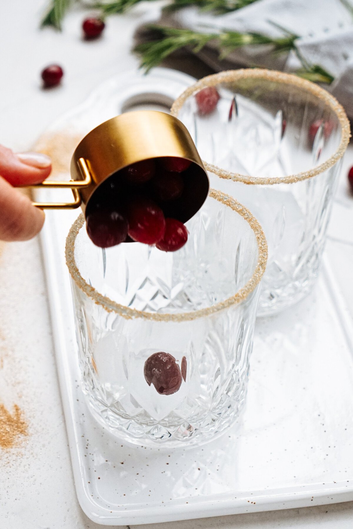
Operator: What is the maximum extent of the sugared rim at pixel x=173, y=316?
Robot: Somewhere around 7.4 cm.
Operator: I'm curious how wide the gold measuring cup at pixel x=127, y=152 is.
Robot: Looks like 4.6 cm.
Operator: The sugared rim at pixel x=173, y=316 or the rosemary sprig at pixel x=225, y=48, farther from camera?
Robot: Farther: the rosemary sprig
Operator: How wide is the red cranberry in cup at pixel x=145, y=220, for grasping purposes?
Robot: My estimate is 1.4 cm.
